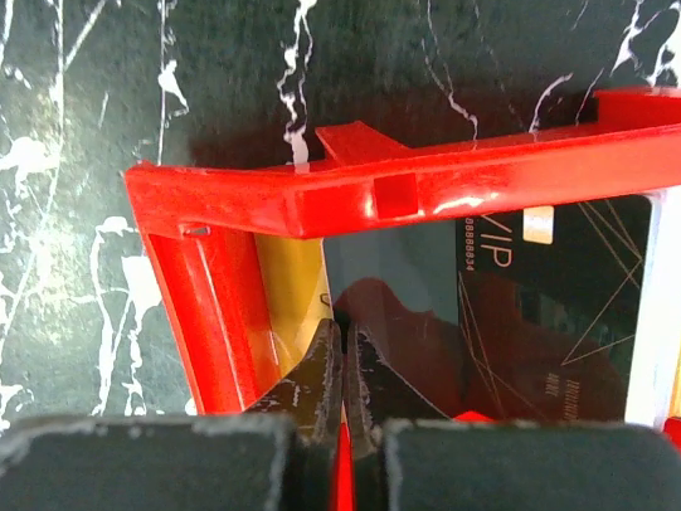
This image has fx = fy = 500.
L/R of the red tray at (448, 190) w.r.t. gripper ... right
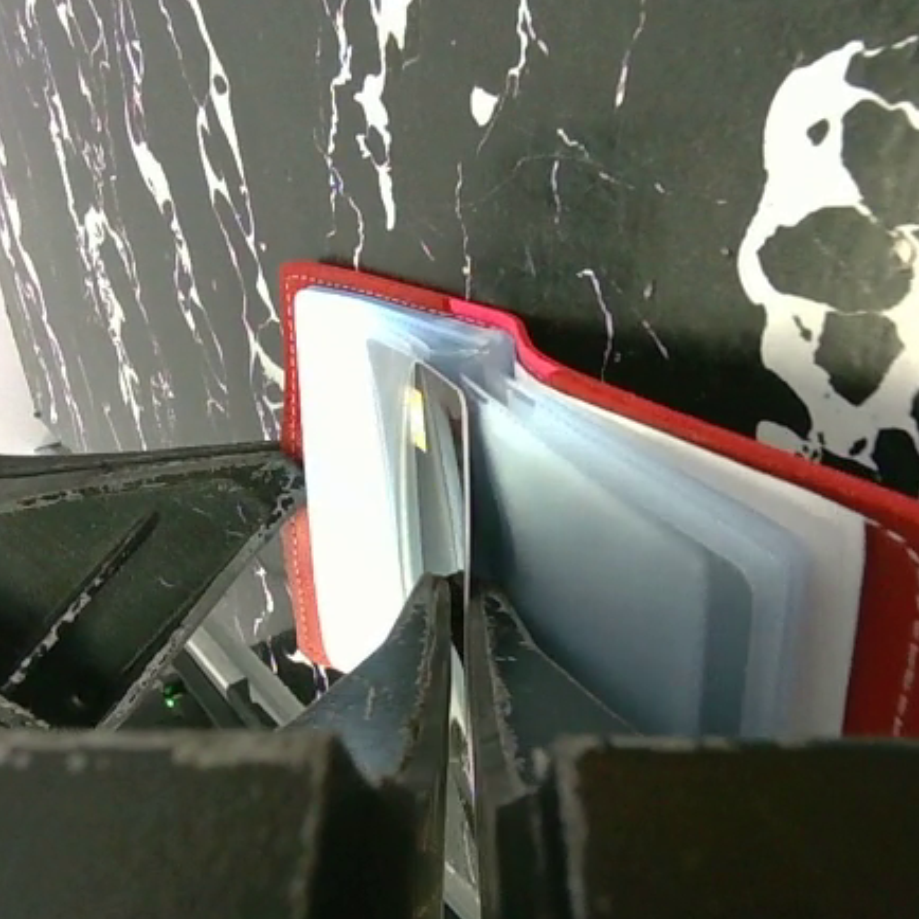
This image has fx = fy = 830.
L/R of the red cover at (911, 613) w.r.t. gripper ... right
